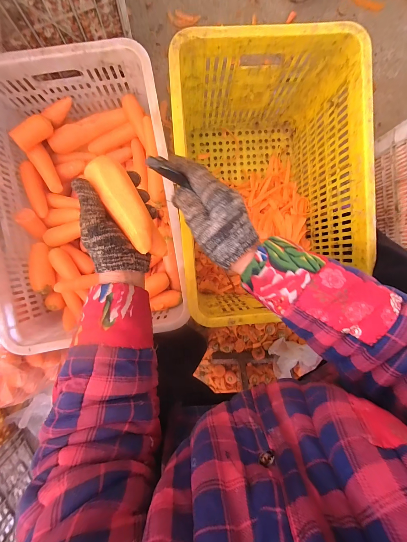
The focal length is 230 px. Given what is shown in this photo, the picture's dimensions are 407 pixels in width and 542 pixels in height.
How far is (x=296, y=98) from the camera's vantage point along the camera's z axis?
57.5 centimetres

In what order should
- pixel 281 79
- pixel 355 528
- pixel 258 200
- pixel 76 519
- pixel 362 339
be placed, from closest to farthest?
pixel 355 528 < pixel 76 519 < pixel 362 339 < pixel 281 79 < pixel 258 200

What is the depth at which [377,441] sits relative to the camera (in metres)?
0.156

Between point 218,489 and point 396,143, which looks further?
point 396,143

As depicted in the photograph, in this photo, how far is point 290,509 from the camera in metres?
0.146

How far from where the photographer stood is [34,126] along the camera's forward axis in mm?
480

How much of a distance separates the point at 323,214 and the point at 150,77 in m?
0.475

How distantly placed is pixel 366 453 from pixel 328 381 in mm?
228

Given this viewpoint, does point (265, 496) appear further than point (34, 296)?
No

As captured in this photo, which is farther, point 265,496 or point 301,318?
point 301,318

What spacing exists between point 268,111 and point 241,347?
682 millimetres

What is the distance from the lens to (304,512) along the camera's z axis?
0.462 ft

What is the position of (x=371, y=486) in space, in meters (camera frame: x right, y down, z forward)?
(0.101, 0.130, 0.139)

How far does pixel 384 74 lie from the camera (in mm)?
708

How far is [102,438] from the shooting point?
0.224m

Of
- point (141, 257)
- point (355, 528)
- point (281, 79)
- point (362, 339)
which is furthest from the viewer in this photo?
point (281, 79)

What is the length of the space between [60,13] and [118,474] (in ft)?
2.486

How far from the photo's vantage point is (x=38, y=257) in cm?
51.0

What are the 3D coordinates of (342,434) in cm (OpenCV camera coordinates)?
(10.3, 12.2, 17.2)

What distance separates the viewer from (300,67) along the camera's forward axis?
18.95 inches

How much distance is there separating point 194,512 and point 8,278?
0.492 m

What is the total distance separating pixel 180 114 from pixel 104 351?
40.7cm

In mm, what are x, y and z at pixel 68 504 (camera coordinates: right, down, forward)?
(-103, 179, 176)
